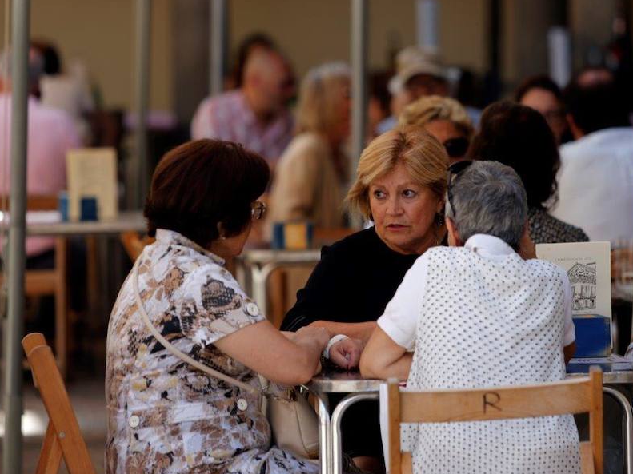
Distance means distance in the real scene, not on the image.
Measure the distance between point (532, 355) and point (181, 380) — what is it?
90 centimetres

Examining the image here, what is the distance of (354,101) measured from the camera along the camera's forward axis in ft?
38.3

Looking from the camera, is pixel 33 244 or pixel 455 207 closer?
pixel 455 207

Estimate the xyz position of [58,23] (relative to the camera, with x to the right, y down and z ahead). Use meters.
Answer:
(-2.54, -2.11, 26.21)

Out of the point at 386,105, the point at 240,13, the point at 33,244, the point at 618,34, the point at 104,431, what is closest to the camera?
the point at 104,431

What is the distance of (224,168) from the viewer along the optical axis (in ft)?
20.5

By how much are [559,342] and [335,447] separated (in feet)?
1.85

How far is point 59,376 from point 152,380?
0.27 metres

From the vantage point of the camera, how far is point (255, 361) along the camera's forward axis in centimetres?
595

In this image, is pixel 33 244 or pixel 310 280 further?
pixel 33 244

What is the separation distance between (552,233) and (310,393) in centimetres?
163

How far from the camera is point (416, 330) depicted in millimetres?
5788

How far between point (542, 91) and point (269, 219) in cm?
279

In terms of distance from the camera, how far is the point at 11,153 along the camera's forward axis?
22.8 ft

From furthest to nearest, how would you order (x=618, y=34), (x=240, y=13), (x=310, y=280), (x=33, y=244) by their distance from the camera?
1. (x=240, y=13)
2. (x=618, y=34)
3. (x=33, y=244)
4. (x=310, y=280)

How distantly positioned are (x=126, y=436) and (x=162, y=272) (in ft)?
1.29

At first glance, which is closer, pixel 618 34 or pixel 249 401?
pixel 249 401

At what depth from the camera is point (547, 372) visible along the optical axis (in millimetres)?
5718

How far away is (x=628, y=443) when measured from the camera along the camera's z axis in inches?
244

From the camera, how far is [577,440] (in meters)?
5.67

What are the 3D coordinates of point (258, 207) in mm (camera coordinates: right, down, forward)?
(-141, -72, 6414)

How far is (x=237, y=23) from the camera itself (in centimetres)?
2687

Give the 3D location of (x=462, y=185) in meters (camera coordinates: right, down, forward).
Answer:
(0.33, -0.12, 6.00)
